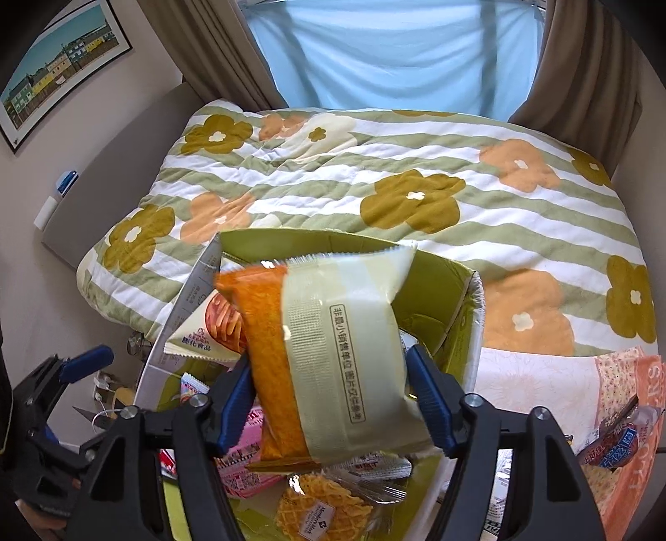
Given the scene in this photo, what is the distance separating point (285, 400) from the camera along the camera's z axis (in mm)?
87

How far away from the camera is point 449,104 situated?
2.964 ft

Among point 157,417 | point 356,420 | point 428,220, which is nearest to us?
point 157,417

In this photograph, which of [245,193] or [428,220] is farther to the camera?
[245,193]

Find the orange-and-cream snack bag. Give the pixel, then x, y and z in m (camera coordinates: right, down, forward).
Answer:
(333, 350), at (0.000, 0.024, 0.090)

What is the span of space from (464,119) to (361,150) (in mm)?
414

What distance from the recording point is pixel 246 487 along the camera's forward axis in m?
0.132

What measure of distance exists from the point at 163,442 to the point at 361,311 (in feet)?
0.280

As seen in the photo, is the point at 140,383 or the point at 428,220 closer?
the point at 140,383

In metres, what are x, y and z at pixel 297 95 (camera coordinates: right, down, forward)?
(-0.188, -0.999, 1.084)

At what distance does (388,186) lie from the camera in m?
0.642

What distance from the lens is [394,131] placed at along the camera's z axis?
2.458ft

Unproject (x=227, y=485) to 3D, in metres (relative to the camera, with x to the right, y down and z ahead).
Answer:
(-0.074, 0.142, 0.125)

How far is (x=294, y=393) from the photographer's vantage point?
0.087 metres

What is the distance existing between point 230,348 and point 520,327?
1.604ft

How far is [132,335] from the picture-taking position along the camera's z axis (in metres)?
0.910

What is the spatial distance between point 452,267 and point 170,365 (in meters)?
0.269

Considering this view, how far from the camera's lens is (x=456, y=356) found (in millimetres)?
164
